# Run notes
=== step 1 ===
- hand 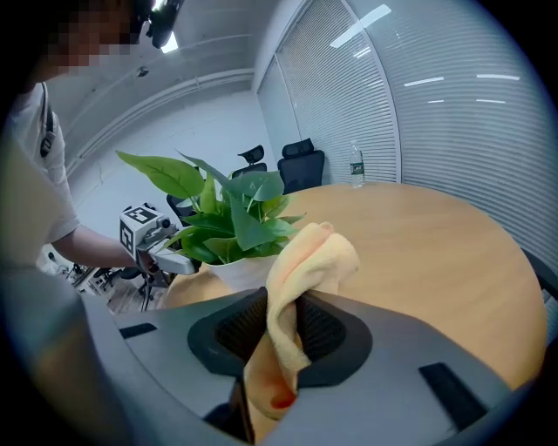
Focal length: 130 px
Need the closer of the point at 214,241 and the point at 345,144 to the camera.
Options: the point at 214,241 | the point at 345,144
the point at 214,241

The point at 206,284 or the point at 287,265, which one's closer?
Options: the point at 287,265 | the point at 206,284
the point at 287,265

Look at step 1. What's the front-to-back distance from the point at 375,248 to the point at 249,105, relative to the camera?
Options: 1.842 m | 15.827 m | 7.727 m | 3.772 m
1.842 m

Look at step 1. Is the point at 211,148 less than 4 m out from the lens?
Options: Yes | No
Yes

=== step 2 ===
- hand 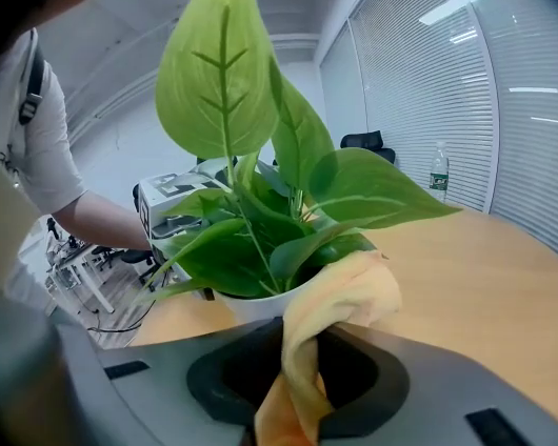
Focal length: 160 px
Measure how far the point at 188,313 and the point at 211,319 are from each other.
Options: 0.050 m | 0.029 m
0.050 m

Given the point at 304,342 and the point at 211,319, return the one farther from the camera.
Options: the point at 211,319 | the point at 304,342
the point at 211,319

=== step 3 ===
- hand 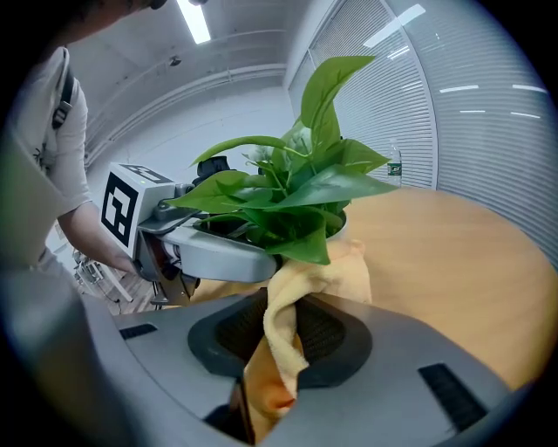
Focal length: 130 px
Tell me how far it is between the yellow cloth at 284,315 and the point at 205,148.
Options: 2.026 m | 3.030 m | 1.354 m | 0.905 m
3.030 m

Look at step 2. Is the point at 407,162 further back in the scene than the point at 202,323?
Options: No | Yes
Yes

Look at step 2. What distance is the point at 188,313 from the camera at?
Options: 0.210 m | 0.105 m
0.210 m

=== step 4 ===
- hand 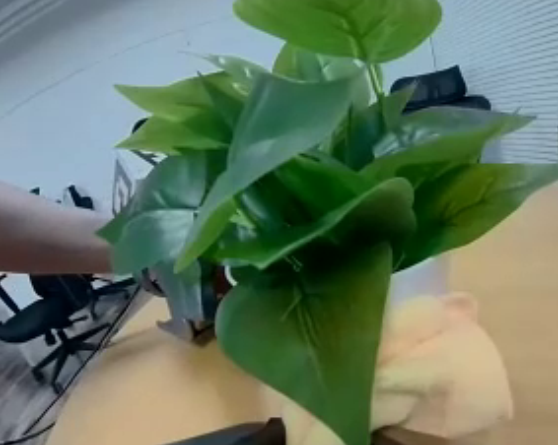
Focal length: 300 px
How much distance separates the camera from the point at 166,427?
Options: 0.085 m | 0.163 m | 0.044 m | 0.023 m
0.163 m

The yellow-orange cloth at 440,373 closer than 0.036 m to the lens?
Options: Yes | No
No

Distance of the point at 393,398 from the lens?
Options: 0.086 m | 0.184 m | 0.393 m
0.086 m

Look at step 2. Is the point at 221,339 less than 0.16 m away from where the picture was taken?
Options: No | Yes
Yes

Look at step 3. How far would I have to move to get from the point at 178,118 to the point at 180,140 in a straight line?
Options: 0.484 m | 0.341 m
0.484 m

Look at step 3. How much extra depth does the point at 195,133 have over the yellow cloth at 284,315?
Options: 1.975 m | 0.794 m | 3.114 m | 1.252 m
1.975 m

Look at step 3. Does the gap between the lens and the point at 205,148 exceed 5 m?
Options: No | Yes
No

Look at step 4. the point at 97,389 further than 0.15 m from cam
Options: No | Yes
Yes

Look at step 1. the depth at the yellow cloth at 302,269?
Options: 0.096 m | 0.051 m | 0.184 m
0.096 m

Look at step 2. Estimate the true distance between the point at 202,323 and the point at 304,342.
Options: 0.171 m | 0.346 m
0.171 m

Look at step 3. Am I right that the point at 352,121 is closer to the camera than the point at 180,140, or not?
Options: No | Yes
Yes

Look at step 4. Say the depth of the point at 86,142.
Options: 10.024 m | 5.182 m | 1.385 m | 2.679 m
2.679 m

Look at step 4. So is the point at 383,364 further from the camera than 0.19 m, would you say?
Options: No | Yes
No

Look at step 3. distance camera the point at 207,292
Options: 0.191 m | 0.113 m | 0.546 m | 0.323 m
0.191 m

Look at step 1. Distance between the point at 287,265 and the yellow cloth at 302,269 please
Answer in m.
0.012 m

